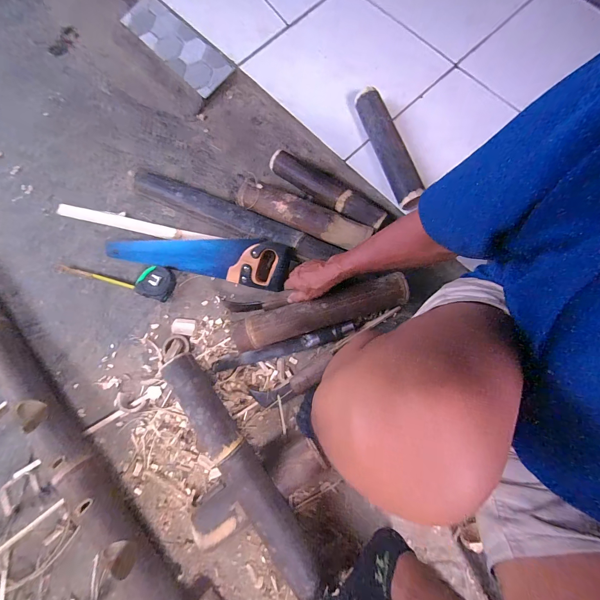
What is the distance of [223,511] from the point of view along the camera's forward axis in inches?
22.44

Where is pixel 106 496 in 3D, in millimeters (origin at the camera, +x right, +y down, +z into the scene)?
(-389, 396, 599)

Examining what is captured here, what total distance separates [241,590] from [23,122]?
1.261m

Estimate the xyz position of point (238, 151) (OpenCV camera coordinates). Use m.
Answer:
(-0.163, -0.395, 0.794)

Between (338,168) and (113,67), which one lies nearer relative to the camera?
(338,168)

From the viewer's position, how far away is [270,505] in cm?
54.1

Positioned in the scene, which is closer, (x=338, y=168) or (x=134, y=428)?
(x=134, y=428)

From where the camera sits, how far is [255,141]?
78.6cm

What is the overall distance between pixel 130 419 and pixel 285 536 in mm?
408

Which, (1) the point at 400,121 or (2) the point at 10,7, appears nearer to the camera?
(1) the point at 400,121

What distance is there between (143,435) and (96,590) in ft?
0.949

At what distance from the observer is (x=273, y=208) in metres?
0.680

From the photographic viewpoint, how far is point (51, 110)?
826 millimetres

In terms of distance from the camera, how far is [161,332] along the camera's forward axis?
70.7cm

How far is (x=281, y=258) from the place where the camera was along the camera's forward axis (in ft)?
2.192

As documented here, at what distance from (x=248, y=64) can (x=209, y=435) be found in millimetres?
892

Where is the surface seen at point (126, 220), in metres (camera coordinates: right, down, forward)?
(-0.440, -0.203, 0.753)

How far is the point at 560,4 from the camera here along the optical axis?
79.2cm

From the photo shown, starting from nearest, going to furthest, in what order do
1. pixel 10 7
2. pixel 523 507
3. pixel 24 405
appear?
pixel 523 507 < pixel 24 405 < pixel 10 7

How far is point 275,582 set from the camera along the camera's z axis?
1.922 feet

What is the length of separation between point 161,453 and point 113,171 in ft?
2.357

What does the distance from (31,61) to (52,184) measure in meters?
0.400

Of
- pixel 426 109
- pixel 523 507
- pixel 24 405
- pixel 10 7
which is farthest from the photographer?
pixel 10 7
